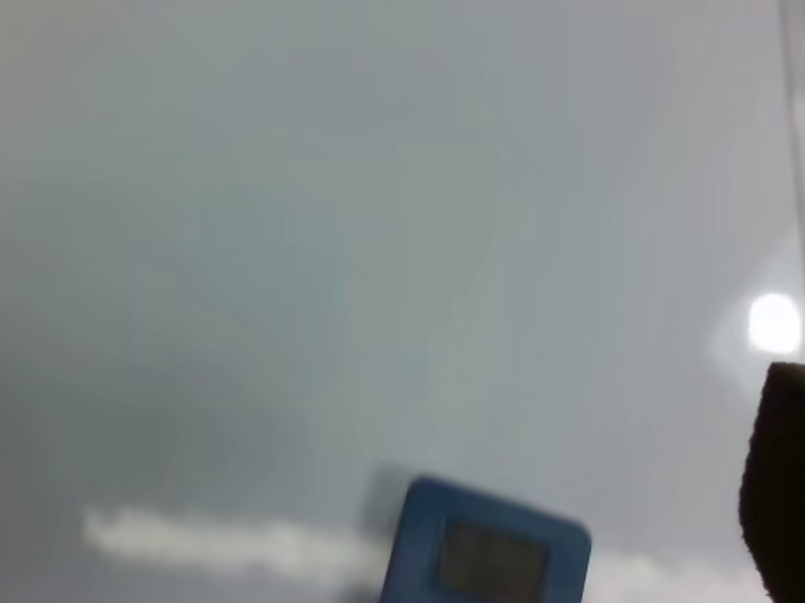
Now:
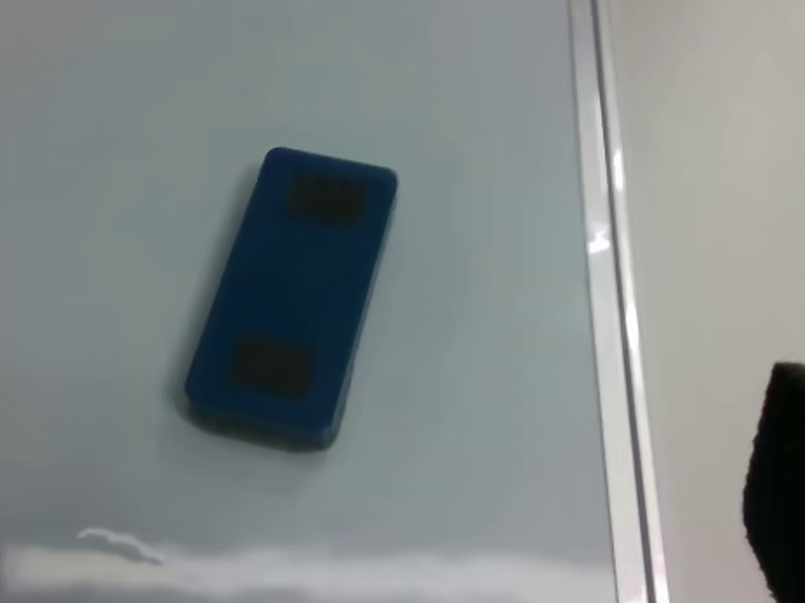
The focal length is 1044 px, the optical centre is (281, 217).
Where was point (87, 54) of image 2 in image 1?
[157, 288]
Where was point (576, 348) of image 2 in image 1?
out of view
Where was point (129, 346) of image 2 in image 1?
out of view
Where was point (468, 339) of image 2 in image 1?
out of view
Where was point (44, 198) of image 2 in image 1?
[105, 507]
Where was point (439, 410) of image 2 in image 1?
out of view
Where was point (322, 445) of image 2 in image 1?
out of view
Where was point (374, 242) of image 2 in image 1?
out of view
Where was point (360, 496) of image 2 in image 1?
out of view
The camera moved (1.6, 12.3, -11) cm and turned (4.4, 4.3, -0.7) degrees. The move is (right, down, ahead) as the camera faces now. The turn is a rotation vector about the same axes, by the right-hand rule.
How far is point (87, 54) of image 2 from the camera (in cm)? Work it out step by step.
In image 1: (157, 288)
Lens distortion: small
Without the rotation = (157, 288) rotated by (-4.4, -4.3, 0.7) degrees = (74, 368)
Disparity in y = 368 - 54 = 314 px
Pixels from centre = 368 - 217 = 151 px
Depth = (focal length * move down - pixels from centre * move ahead) / disparity = (1044 * 12.3 - 151 * (-11)) / 314 = (12841.2 - (-1661)) / 314 = 14502.2 / 314 = 46.2 cm
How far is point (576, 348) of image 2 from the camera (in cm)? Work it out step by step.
In image 1: out of view, so can't triangulate
Estimated depth: about 39.2 cm
